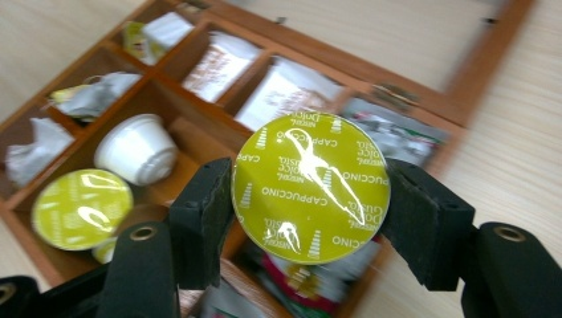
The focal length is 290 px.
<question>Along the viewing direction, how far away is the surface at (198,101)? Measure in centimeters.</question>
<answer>Somewhere near 18.5 cm.</answer>
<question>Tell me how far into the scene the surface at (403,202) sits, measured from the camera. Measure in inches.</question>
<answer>3.3 in.</answer>
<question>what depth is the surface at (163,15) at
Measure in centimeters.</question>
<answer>Close to 24.4 cm.</answer>
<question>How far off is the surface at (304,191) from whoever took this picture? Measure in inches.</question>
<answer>It's roughly 3.7 in from the lens.</answer>
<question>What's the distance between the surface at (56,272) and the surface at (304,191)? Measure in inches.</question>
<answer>They're about 5.9 in apart.</answer>
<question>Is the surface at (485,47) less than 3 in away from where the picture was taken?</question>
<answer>no</answer>
